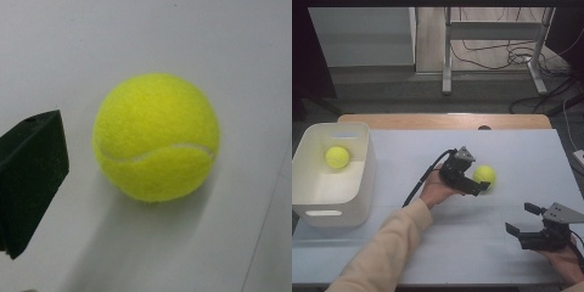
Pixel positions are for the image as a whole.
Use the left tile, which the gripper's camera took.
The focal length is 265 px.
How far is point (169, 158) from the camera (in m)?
0.114
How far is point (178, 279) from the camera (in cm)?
13.7
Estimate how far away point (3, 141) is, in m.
0.073
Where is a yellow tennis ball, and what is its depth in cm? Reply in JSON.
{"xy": [156, 138], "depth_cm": 11.2}
